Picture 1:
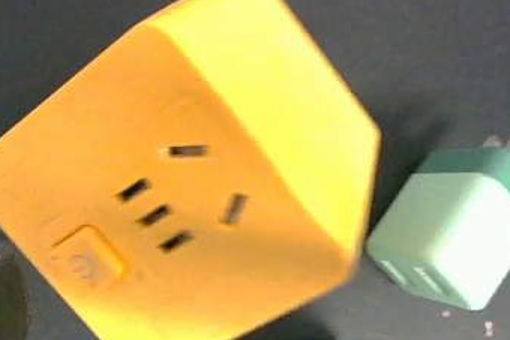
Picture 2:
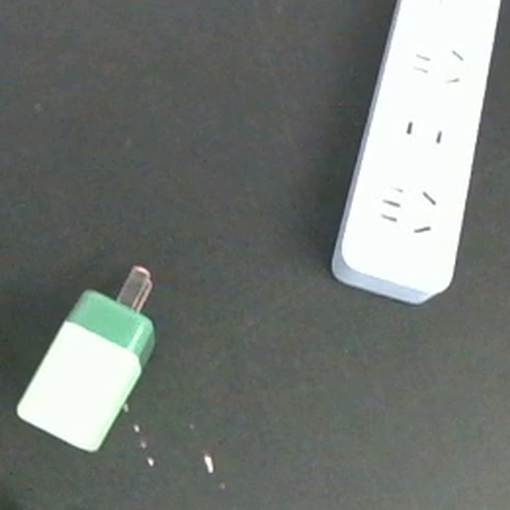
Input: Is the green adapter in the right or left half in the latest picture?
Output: left
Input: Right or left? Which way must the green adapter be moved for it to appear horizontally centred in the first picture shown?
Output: left
